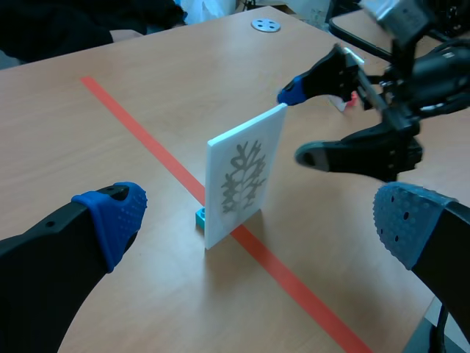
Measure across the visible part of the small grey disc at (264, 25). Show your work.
Real size ≈ 7.0 cm
Edges: (251, 25), (280, 25)
Size in pixels = 280 - 251 = 29 px
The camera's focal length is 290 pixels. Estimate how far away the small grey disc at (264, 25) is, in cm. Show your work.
Distance from the camera = focal length × real size / size in pixels = 290 × 7.0 / 29 = 70.0 cm
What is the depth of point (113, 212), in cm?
9.2
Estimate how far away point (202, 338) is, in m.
0.257
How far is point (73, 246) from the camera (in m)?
0.078
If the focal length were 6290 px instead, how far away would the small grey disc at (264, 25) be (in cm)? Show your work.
Distance from the camera = focal length × real size / size in pixels = 6290 × 7.0 / 29 = 1518.3 cm
